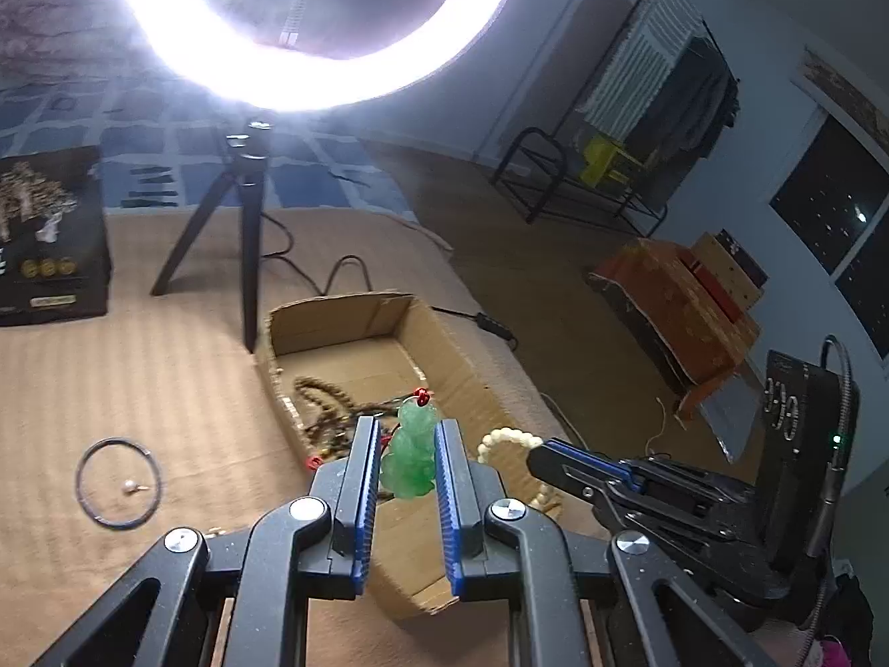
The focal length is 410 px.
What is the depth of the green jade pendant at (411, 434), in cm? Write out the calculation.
Physical size ~ 3.1 cm
Endpoints: (405, 499), (415, 396)
Apparent size = sqrt((415 - 405)**2 + (499 - 396)**2) = 103 px
Distance = focal length * physical size / apparent size = 410 * 3.1 / 103 = 12.3 cm
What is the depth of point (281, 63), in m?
0.233
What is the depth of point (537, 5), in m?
1.431
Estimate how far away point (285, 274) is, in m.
0.453
